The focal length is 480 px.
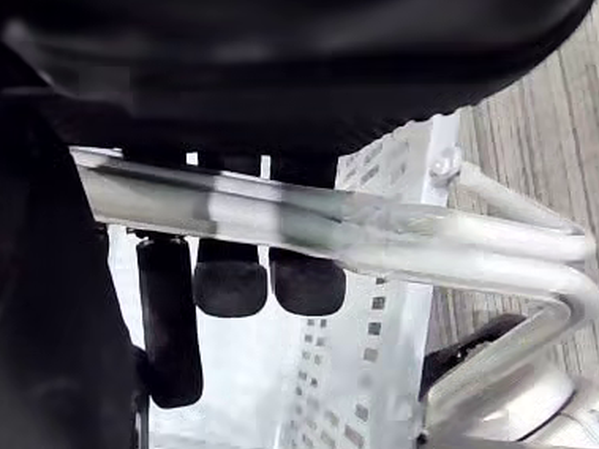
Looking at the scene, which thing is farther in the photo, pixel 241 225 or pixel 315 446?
pixel 315 446

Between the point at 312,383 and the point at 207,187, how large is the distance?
0.953ft

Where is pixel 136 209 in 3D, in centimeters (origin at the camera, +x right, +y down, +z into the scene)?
(-3.3, -0.3, 9.2)

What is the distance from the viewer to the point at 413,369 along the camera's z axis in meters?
0.235

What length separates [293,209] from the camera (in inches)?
3.64

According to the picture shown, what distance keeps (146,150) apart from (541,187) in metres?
0.672

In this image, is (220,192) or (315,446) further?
(315,446)

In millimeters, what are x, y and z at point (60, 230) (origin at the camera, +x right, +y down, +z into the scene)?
(-29, 1, 55)

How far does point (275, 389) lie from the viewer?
0.404 meters

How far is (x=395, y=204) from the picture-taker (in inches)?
3.72

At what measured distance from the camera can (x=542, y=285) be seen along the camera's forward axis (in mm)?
115

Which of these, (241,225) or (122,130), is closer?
(122,130)

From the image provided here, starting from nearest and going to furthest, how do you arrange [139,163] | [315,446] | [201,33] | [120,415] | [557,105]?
[201,33], [120,415], [139,163], [315,446], [557,105]

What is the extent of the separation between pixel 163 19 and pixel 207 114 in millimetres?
17

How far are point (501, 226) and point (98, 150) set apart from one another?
0.273 feet

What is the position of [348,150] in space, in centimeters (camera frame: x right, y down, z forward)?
(0.8, -1.3, 8.4)

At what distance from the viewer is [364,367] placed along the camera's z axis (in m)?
0.272

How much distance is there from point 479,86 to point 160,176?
0.057 m

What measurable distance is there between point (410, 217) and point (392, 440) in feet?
0.564

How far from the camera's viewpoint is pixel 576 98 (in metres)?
0.666

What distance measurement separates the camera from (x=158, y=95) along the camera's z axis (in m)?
0.056

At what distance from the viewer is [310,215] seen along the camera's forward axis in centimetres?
9.3

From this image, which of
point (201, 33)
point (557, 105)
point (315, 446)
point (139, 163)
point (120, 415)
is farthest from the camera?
point (557, 105)
